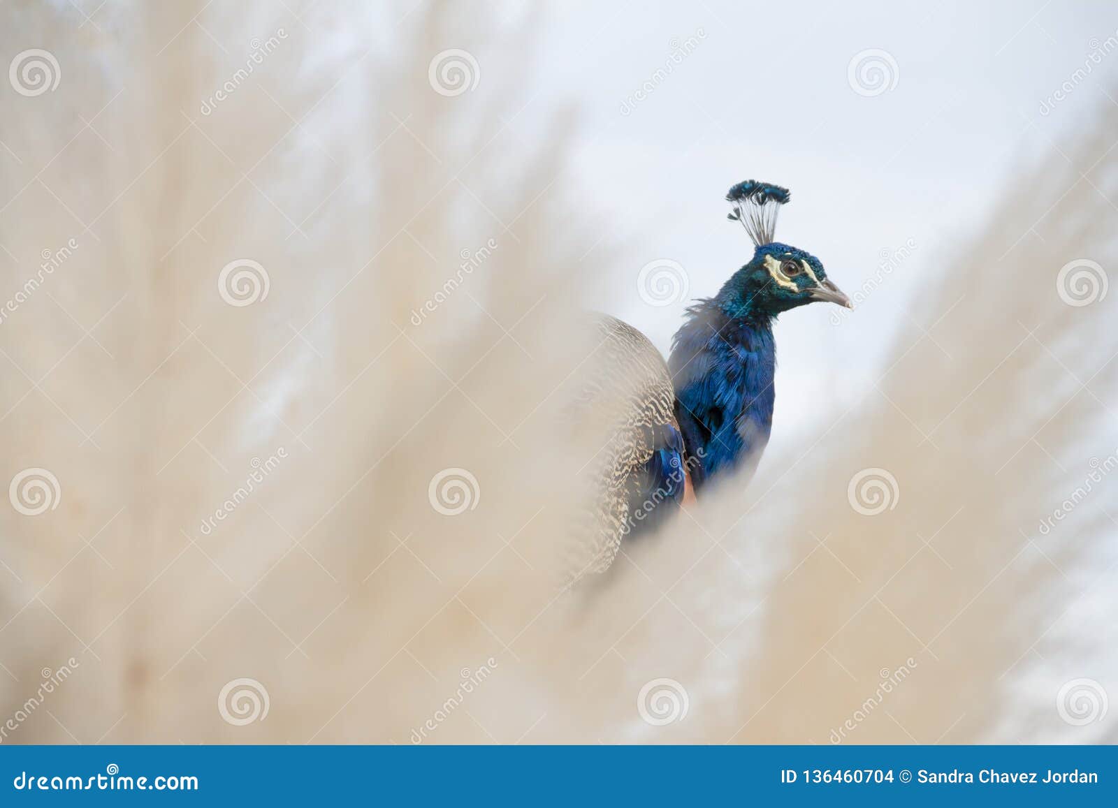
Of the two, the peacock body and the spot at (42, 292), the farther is the peacock body.
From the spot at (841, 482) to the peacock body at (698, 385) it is 0.54 metres.
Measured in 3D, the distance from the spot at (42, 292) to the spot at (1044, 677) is 0.55 metres.
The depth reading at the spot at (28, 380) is 0.67 metres.
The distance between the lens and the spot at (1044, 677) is 0.67 metres.
